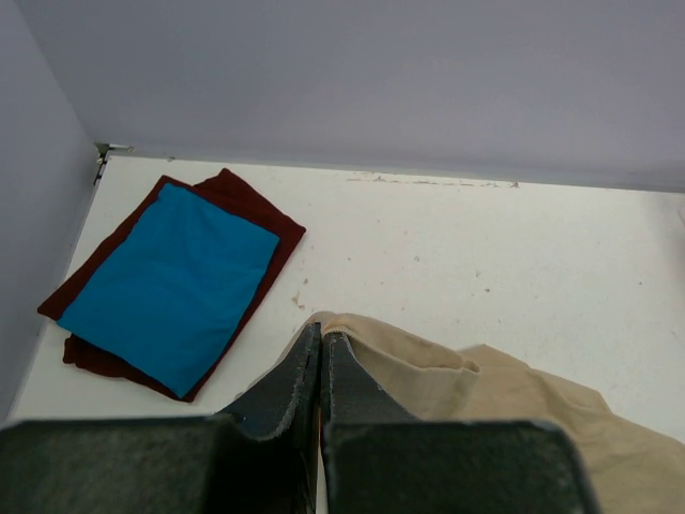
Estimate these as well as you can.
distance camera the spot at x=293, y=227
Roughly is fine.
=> It's roughly 23 in from the lens.
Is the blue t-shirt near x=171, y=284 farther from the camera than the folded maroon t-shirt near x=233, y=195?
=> no
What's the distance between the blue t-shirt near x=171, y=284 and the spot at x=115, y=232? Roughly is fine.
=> Around 5 in.
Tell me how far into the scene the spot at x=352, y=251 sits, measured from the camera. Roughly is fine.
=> Roughly 24 in from the viewpoint.
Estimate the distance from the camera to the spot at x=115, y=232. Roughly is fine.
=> The spot at x=115, y=232 sits about 21 in away.
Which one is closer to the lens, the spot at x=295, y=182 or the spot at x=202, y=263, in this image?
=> The spot at x=202, y=263 sits closer.
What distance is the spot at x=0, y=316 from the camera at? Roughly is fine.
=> About 18 in from the camera.
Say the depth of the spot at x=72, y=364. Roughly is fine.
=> Looks like 19 in.
